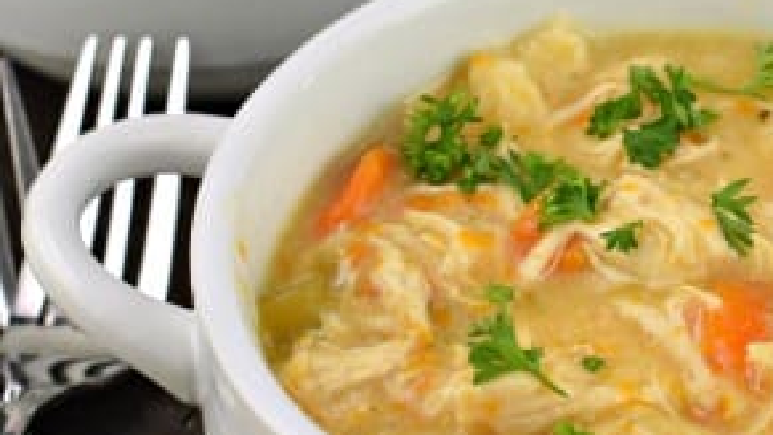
the bowl handle at [78, 266] camera distance ... 60.4 cm
the chopped parsley garnish at [660, 125] camera distance ... 63.6 cm
point [253, 27] camera distance ... 70.3 cm
point [734, 152] camera distance ... 63.7 cm
point [447, 311] camera distance ... 61.0 cm
point [221, 330] camera distance ... 58.8 cm
